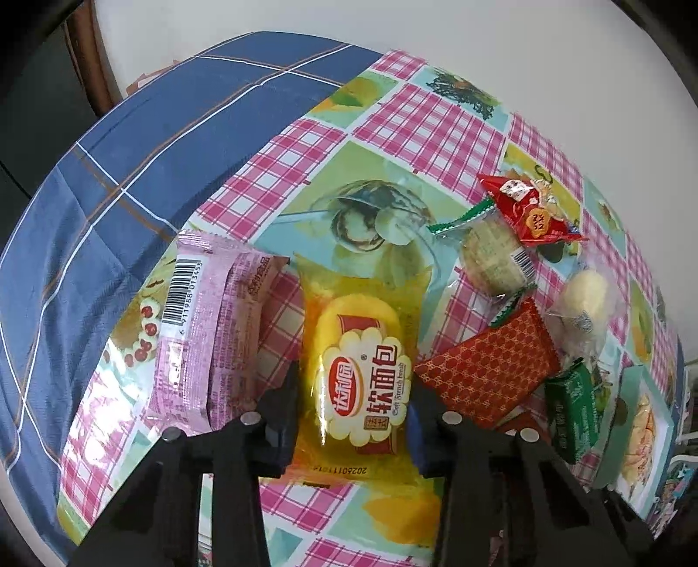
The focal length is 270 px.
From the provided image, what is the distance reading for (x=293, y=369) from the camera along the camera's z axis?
10.8 centimetres

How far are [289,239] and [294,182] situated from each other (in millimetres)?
46

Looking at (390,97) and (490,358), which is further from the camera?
(390,97)

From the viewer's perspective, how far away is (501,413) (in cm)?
13.1

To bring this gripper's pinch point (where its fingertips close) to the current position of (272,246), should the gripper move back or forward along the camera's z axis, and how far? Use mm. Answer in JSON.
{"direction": "forward", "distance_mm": 21}

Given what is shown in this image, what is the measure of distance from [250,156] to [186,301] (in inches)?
5.07

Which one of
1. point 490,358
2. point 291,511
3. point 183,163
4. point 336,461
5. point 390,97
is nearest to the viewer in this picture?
point 336,461

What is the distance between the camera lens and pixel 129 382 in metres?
0.114

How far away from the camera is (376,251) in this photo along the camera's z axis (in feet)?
0.530

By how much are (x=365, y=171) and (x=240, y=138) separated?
0.353 ft

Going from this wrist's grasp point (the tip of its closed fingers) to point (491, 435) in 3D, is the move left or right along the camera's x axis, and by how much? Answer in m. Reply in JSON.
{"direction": "right", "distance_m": 0.047}

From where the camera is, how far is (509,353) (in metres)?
0.142

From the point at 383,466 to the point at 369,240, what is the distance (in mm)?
125

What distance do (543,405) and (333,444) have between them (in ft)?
0.539

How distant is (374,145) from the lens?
0.187 m

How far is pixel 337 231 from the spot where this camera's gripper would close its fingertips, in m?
0.083

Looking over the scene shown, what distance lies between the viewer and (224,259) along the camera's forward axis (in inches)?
4.37

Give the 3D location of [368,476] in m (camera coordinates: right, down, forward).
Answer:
(0.008, 0.067, 0.086)

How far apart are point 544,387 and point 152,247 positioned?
0.290 m

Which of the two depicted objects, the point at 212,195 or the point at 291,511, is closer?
the point at 291,511

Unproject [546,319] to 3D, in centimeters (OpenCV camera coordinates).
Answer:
(15.5, 1.6, 16.8)

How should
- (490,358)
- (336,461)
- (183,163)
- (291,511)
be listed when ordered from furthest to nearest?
(183,163) > (490,358) > (291,511) > (336,461)

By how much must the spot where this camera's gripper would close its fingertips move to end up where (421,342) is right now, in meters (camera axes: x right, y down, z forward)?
(0.042, -0.011, 0.018)

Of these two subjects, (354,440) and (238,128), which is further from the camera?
(238,128)

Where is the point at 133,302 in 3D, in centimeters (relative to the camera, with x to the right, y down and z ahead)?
(-13.3, 0.1, 12.8)

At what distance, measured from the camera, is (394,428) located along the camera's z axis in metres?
0.088

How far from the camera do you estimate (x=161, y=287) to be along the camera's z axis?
0.134m
